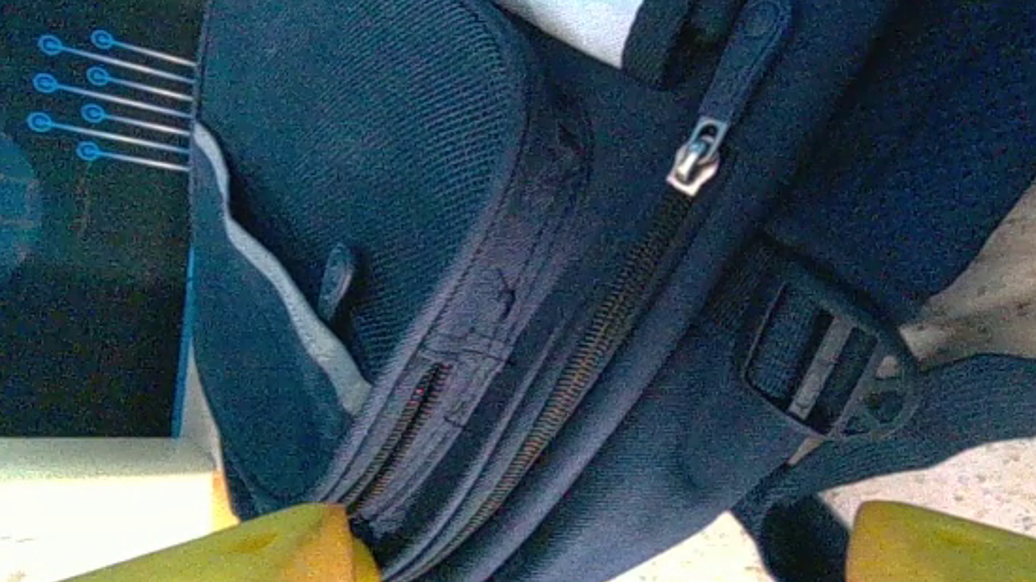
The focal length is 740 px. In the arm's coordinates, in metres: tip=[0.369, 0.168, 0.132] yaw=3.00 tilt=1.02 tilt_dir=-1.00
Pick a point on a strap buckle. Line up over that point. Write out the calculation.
Strap buckle: pixel (825, 362)
Where the gripper would land: (973, 492)
Offset right in the image ≈ -0.009 m
Offset up in the image ≈ 0.028 m
Image right, in the arm's axes = (cos(yaw), sin(yaw)) = (cos(3.00), sin(3.00)) = (-0.990, 0.141)
Image up, in the arm's axes = (-sin(yaw), cos(yaw)) = (-0.141, -0.990)
Move = offset right * image right + offset up * image up = -0.009 * (-0.990, 0.141) + 0.028 * (-0.141, -0.990) = (0.005, -0.029) m
New position = tip + move = (0.369, 0.168) + (0.005, -0.029) = (0.374, 0.139) m
Distance to move = sqrt(0.005^2 + (-0.029)^2) = 0.029 m
Lined up already (within 0.02 m)? 0.029 >= 0.02, so no
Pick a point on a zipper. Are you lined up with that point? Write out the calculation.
Zipper: pixel (760, 32)
Where the gripper would land: (973, 492)
Offset right in the image ≈ -0.007 m
Offset up in the image ≈ 0.097 m
Image right, in the arm's axes = (cos(yaw), sin(yaw)) = (cos(3.00), sin(3.00)) = (-0.990, 0.141)
Image up, in the arm's axes = (-sin(yaw), cos(yaw)) = (-0.141, -0.990)
Move = offset right * image right + offset up * image up = -0.007 * (-0.990, 0.141) + 0.097 * (-0.141, -0.990) = (-0.007, -0.097) m
New position = tip + move = (0.369, 0.168) + (-0.007, -0.097) = (0.362, 0.071) m
Distance to move = sqrt((-0.007)^2 + (-0.097)^2) = 0.097 m
Lined up (within 0.02 m)? 0.097 >= 0.02, so no
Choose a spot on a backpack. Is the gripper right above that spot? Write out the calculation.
Backpack: pixel (599, 142)
Where the gripper would land: (973, 492)
Offset right in the image ≈ -0.048 m
Offset up in the image ≈ 0.083 m
Image right, in the arm's axes = (cos(yaw), sin(yaw)) = (cos(3.00), sin(3.00)) = (-0.990, 0.141)
Image up, in the arm's axes = (-sin(yaw), cos(yaw)) = (-0.141, -0.990)
Move = offset right * image right + offset up * image up = -0.048 * (-0.990, 0.141) + 0.083 * (-0.141, -0.990) = (0.036, -0.089) m
New position = tip + move = (0.369, 0.168) + (0.036, -0.089) = (0.405, 0.079) m
Distance to move = sqrt(0.036^2 + (-0.089)^2) = 0.096 m
Lined up (within 0.02 m)? 0.096 >= 0.02, so no
